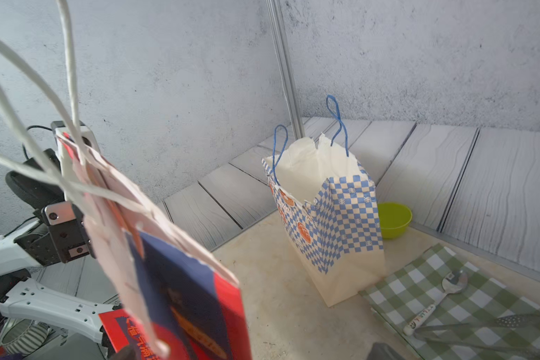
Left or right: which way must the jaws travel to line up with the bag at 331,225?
right
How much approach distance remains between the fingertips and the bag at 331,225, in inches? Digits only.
13
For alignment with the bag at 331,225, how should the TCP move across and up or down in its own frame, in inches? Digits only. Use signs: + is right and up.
6, -5
